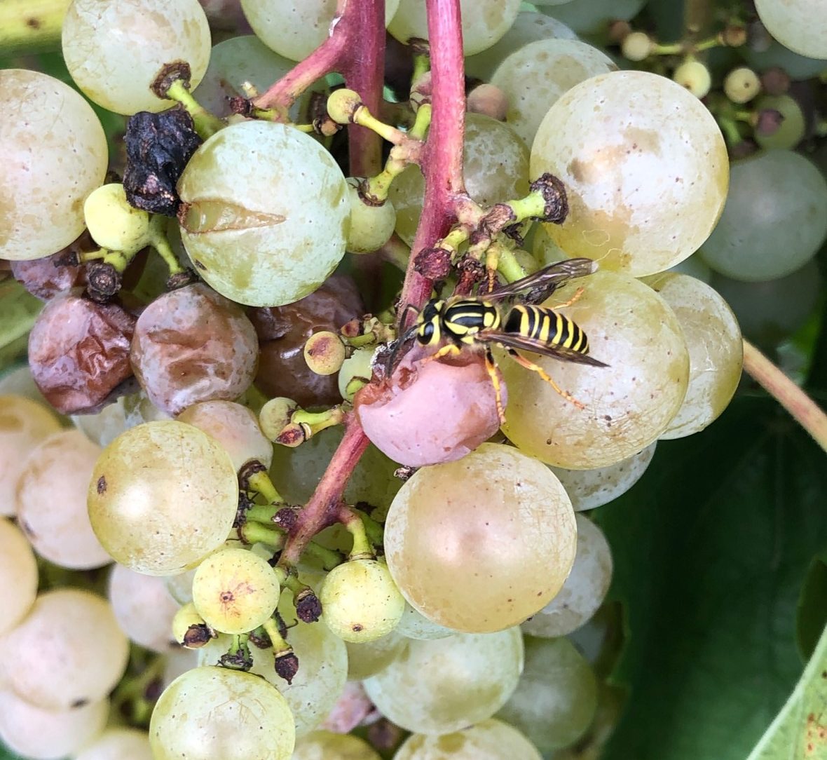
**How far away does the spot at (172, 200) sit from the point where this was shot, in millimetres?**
107 millimetres.

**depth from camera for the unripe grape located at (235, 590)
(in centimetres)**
I'd say 10 centimetres.

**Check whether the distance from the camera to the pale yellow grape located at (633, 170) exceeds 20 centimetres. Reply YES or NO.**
NO

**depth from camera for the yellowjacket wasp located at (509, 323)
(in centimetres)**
I'd estimate 10 centimetres.

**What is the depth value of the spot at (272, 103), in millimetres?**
Maybe 108 millimetres.

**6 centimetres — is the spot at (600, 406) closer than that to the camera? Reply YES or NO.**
NO

